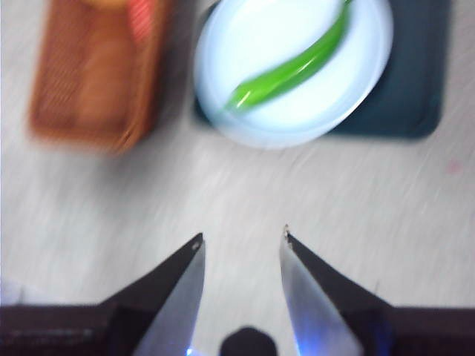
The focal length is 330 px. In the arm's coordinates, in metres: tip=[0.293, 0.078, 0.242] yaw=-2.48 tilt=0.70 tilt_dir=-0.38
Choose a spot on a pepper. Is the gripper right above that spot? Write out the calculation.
Pepper: pixel (293, 68)
Where the gripper would land: (334, 254)
Offset right in the picture ≈ -0.024 m
Offset up in the picture ≈ 0.179 m
Picture right, in the arm's axes = (cos(yaw), sin(yaw)) = (cos(-2.48), sin(-2.48)) = (-0.789, -0.614)
Picture up, in the arm's axes = (-sin(yaw), cos(yaw)) = (0.614, -0.789)
Move = offset right × picture right + offset up × picture up = -0.024 × (-0.789, -0.614) + 0.179 × (0.614, -0.789) = (0.129, -0.126) m
Goal = tip + move = (0.293, 0.078) + (0.129, -0.126) = (0.422, -0.048) m
Length of the move = √(0.129² + (-0.126)²) = 0.180 m
Lined up (within 0.02 m)? 0.180 ≥ 0.02, so no
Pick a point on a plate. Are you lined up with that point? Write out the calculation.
Plate: pixel (356, 104)
Where the gripper would land: (334, 254)
Offset right in the picture ≈ 0.032 m
Offset up in the picture ≈ 0.137 m
Picture right, in the arm's axes = (cos(yaw), sin(yaw)) = (cos(-2.48), sin(-2.48)) = (-0.789, -0.614)
Picture up, in the arm's axes = (-sin(yaw), cos(yaw)) = (0.614, -0.789)
Move = offset right × picture right + offset up × picture up = 0.032 × (-0.789, -0.614) + 0.137 × (0.614, -0.789) = (0.059, -0.128) m
Goal = tip + move = (0.293, 0.078) + (0.059, -0.128) = (0.352, -0.050) m
Length of the move = √(0.059² + (-0.128)²) = 0.141 m
Lined up (within 0.02 m)? 0.141 ≥ 0.02, so no
